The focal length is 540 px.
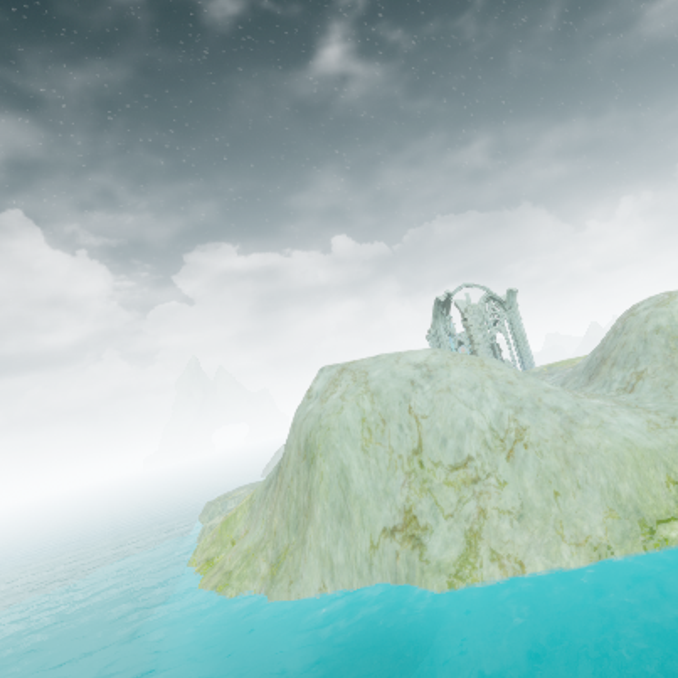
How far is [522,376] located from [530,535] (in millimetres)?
6918

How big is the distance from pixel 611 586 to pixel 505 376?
357 inches

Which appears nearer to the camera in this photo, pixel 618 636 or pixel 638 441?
pixel 618 636

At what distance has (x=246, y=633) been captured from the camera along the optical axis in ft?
74.3

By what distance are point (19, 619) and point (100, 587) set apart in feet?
18.2

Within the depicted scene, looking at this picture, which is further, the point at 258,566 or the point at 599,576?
the point at 258,566

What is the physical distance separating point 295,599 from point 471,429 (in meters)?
9.41

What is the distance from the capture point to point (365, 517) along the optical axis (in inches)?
850

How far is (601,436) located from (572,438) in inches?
39.2

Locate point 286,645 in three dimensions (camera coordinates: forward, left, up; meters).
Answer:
(20.35, 1.71, -10.92)

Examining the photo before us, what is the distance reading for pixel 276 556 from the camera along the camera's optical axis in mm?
24533

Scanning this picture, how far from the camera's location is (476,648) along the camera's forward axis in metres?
15.9

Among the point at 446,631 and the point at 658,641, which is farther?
the point at 446,631

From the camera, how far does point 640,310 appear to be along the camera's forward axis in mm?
26367

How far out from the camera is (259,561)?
82.7ft

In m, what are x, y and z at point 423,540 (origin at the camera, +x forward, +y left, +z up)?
(19.89, -3.17, -7.32)

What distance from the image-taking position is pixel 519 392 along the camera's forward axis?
21813 millimetres

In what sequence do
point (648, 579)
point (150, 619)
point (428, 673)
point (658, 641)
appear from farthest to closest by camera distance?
point (150, 619) → point (428, 673) → point (648, 579) → point (658, 641)

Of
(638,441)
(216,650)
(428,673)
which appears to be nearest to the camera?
(428,673)

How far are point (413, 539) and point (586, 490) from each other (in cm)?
644

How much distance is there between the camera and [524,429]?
2041 cm

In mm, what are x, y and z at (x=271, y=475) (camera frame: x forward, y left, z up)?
(31588, 3593, -7693)

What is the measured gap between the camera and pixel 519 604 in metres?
16.6
